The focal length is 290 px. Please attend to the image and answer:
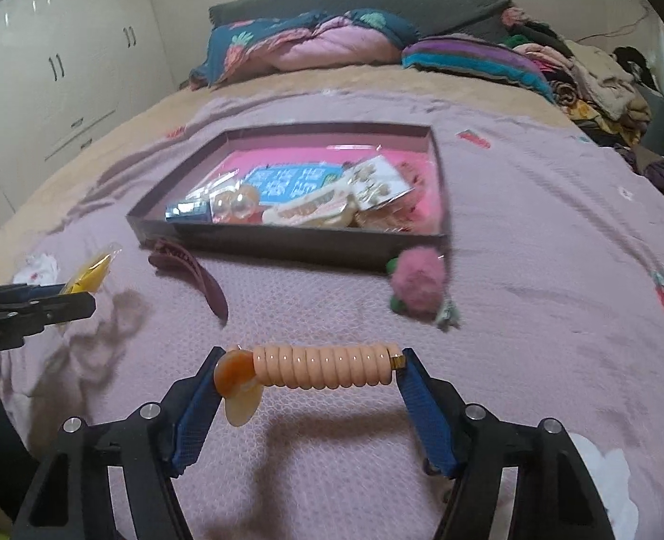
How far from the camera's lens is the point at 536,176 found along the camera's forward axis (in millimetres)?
285

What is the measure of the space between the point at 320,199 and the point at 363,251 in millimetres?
54

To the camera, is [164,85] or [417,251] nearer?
[417,251]

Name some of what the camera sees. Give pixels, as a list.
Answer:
- springy coil hair tie (325, 366)

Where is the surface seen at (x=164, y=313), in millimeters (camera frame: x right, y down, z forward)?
(-130, 33, 199)

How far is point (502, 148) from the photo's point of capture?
34.5cm

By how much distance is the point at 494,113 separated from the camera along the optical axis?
47.8cm

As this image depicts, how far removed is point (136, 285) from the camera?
0.733ft

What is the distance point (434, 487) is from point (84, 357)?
0.881 feet

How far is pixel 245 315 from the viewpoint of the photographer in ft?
0.628

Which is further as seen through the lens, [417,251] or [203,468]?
[417,251]

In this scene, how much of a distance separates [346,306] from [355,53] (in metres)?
1.262

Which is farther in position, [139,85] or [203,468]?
[139,85]

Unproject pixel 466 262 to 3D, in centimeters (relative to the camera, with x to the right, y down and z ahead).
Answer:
(10.3, -0.6, 20.6)

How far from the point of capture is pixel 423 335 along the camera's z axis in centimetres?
16.9

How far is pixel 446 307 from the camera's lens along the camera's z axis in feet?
0.550

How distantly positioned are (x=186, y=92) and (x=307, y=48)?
76.6 cm

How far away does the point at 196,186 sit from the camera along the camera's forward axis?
0.343 metres
